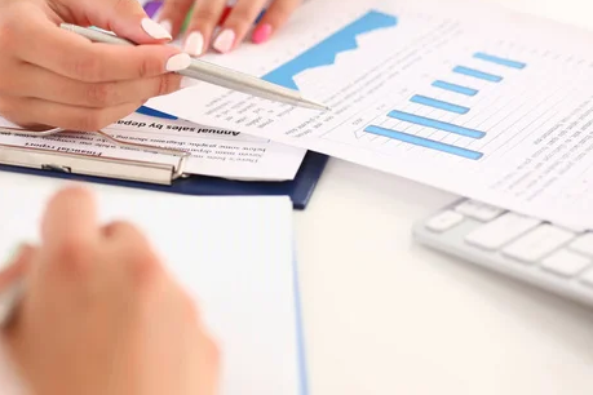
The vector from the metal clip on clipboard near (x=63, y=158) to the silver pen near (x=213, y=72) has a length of 3.4in.
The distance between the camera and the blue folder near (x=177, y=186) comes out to 23.7in.
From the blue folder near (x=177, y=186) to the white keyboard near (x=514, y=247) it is 6.4in.
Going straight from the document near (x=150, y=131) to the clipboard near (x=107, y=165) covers 1.7in.
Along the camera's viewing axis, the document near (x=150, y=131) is 25.3in out.
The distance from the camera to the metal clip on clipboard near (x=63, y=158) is 24.2in.
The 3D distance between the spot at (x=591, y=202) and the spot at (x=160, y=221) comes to 7.8in.
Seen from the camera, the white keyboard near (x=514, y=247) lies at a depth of 21.6in.
